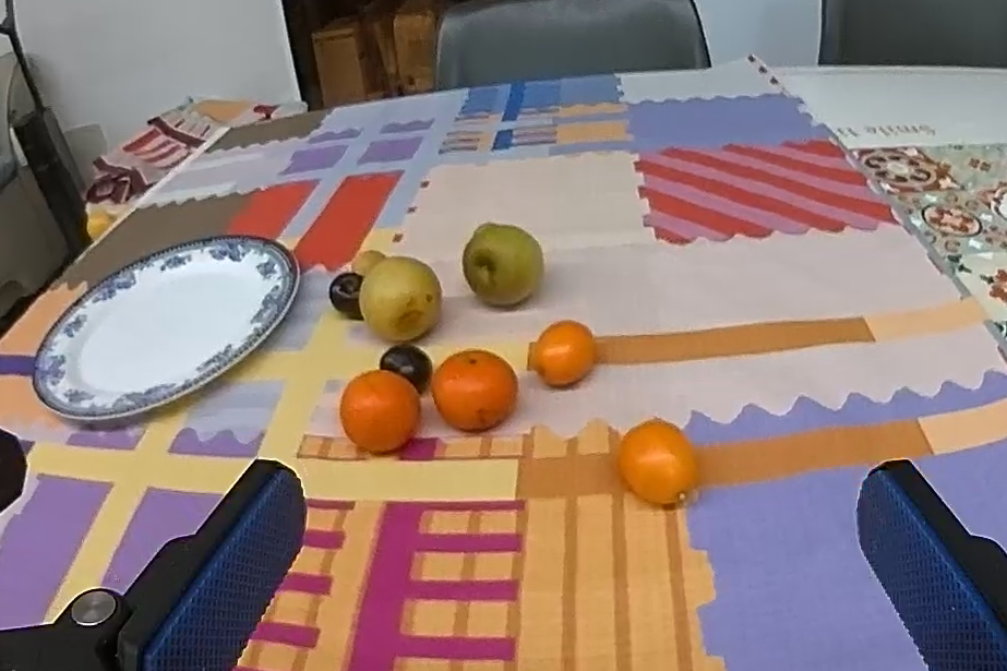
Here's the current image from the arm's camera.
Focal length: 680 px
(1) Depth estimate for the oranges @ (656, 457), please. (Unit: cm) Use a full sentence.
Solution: The oranges @ (656, 457) lies at roughly 26.6 cm from the camera.
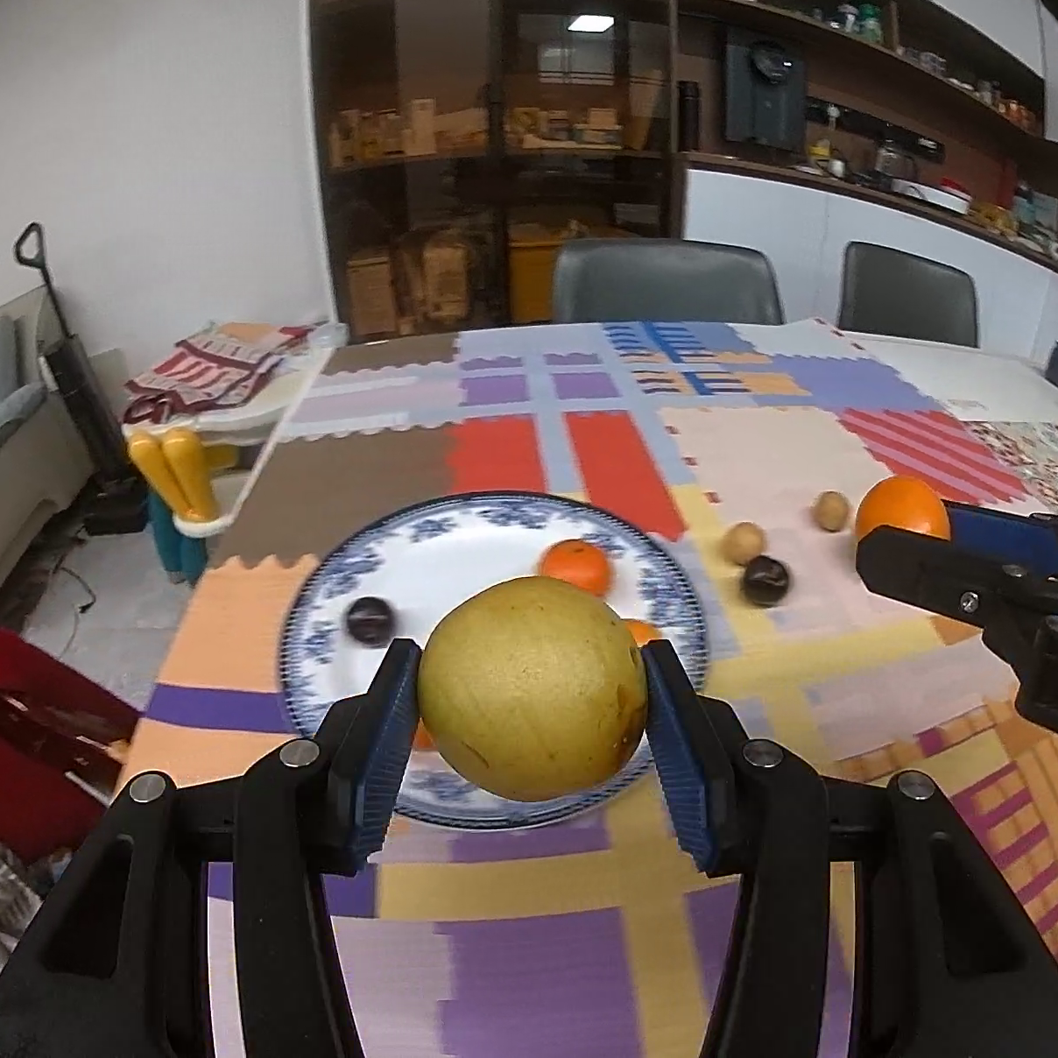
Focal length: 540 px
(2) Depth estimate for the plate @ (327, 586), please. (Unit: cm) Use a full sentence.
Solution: The plate @ (327, 586) lies at roughly 29.1 cm from the camera.
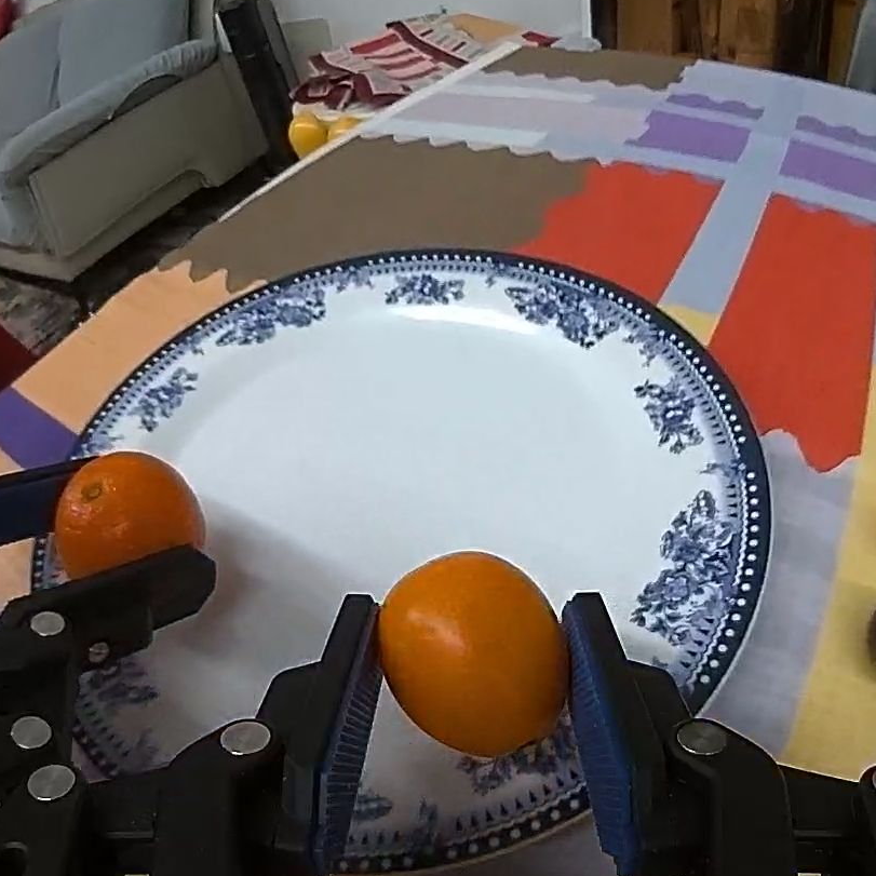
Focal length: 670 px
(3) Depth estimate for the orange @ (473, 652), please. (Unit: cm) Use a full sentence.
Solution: The orange @ (473, 652) lies at roughly 10.2 cm from the camera.
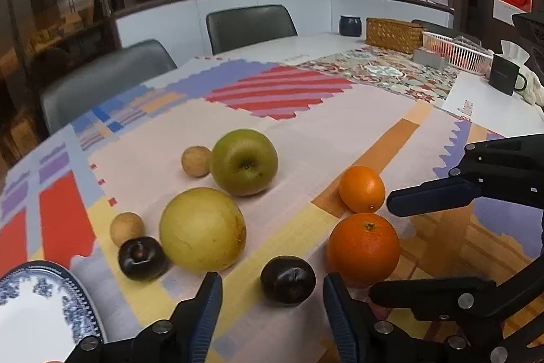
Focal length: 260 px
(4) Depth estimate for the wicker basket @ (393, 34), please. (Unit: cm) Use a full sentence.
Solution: The wicker basket @ (393, 34) lies at roughly 57.5 cm from the camera.
